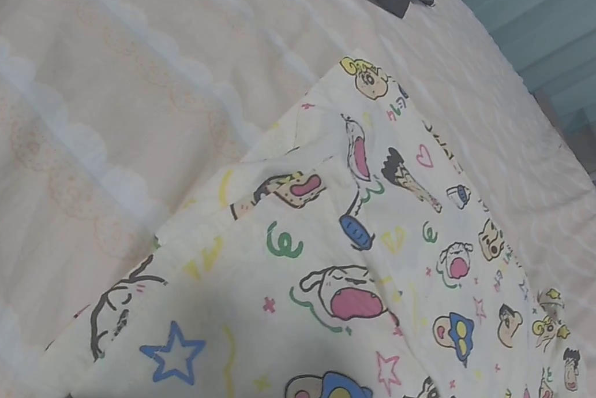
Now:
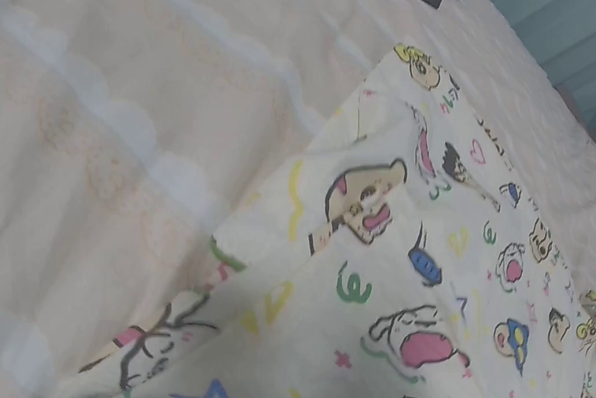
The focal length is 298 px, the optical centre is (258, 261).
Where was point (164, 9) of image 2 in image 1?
[122, 36]
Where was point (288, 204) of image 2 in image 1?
[216, 208]
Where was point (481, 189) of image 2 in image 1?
[422, 191]
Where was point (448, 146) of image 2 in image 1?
[392, 151]
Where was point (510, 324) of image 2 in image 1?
[453, 318]
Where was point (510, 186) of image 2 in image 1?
[459, 188]
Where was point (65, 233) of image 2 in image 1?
[33, 233]
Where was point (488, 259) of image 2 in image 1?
[428, 256]
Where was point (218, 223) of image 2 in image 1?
[159, 224]
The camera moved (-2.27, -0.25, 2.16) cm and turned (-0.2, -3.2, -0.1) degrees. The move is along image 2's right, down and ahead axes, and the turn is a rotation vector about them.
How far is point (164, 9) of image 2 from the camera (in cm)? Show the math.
Match in image 1: (122, 36)
Lens distortion: too large to triangulate
Depth by eye: about 11.9 cm
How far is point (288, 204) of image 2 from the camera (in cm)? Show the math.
Match in image 1: (216, 208)
Lens distortion: small
With the camera's turn undone = (216, 208) rotated by (0.2, 3.2, 0.1) degrees = (233, 207)
Disparity in x = 233 - 288 = -55 px
Pixels from centre = 233 - 258 = -25 px
Depth = (focal length * move right - pixels from centre * move ahead) / disparity = (298 * (-2.27) - (-25) * 2.16) / (-55) = (-676.46 - (-54)) / (-55) = -622.46 / (-55) = 11.3 cm
